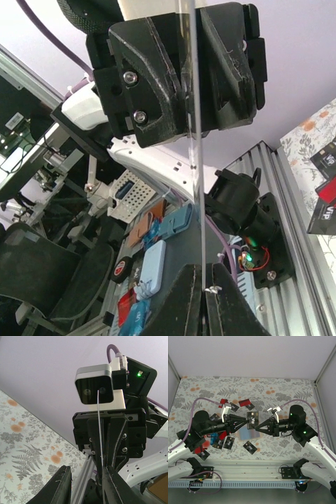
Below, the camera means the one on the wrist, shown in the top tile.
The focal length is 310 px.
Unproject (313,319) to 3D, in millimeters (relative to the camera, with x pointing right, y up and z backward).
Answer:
(188, -197, -371)

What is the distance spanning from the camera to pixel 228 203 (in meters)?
0.458

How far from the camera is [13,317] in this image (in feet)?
8.498

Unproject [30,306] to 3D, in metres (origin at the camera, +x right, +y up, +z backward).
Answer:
(-0.895, -0.913, -2.096)

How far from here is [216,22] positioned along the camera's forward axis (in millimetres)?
136

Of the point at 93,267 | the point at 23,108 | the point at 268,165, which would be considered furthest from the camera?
the point at 93,267

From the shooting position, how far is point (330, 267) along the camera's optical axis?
400 millimetres

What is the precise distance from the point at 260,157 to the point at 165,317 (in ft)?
2.329

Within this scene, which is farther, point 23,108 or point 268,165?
point 23,108

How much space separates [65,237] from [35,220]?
64.2 cm

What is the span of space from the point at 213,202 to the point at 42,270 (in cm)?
210.0

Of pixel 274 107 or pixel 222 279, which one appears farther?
pixel 274 107

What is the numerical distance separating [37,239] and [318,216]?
2243mm

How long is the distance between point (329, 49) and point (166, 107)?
663 millimetres

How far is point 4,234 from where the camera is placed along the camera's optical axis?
7.302ft

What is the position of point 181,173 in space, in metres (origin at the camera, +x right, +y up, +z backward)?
(0.022, -0.008, -0.486)

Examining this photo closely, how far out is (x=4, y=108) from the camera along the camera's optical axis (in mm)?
911

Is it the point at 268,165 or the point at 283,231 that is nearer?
the point at 283,231

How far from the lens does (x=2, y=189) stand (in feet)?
3.041

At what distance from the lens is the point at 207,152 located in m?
0.813

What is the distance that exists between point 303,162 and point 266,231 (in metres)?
0.187

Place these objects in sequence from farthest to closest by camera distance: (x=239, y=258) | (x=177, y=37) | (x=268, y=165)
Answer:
(x=268, y=165) → (x=239, y=258) → (x=177, y=37)

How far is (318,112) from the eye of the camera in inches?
25.96
